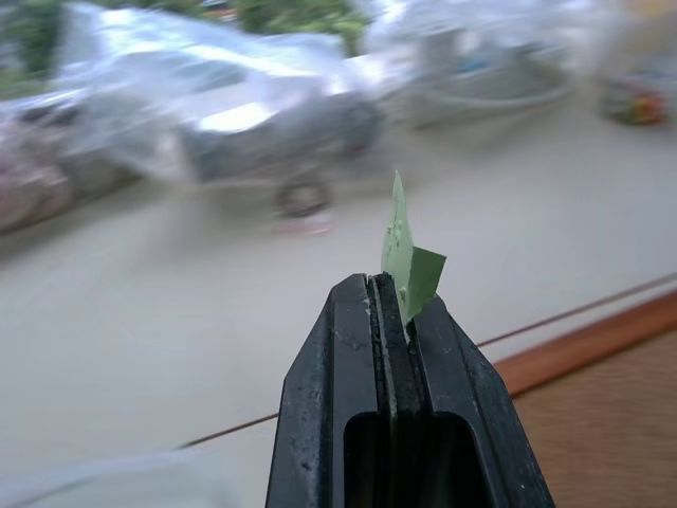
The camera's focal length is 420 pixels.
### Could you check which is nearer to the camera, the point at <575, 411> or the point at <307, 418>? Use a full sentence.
Out of the point at <575, 411> and the point at <307, 418>, closest to the camera is the point at <307, 418>.

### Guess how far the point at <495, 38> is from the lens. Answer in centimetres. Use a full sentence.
From where the picture was taken, the point at <495, 38> is about 29.8 centimetres away.

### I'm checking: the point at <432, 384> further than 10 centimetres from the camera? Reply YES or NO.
NO.

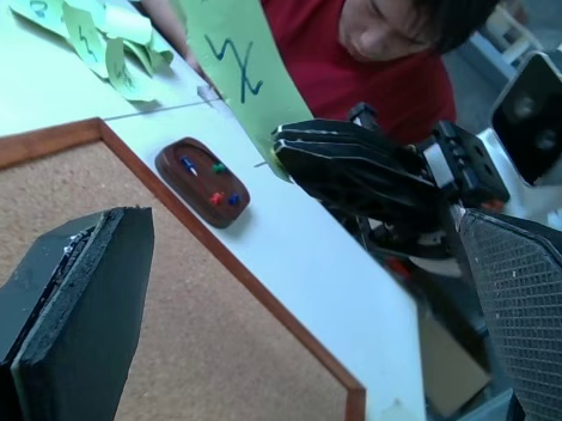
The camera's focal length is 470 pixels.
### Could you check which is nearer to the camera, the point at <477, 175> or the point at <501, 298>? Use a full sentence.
Out of the point at <477, 175> and the point at <501, 298>, closest to the camera is the point at <501, 298>.

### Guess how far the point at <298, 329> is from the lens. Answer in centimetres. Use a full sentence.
From where the picture was taken, the point at <298, 329> is about 36.8 centimetres away.

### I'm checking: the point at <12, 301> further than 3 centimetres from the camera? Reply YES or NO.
YES.

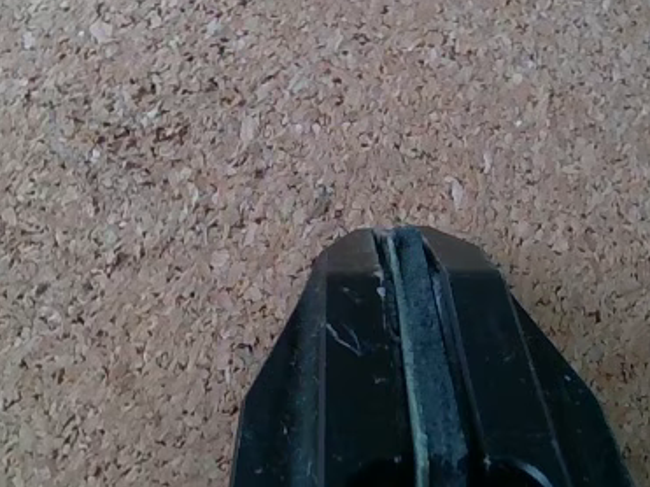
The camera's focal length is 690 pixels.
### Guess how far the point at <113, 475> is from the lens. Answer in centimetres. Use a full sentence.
From where the picture was taken, the point at <113, 475> is about 9.7 centimetres away.

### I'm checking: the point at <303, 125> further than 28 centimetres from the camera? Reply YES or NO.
NO.

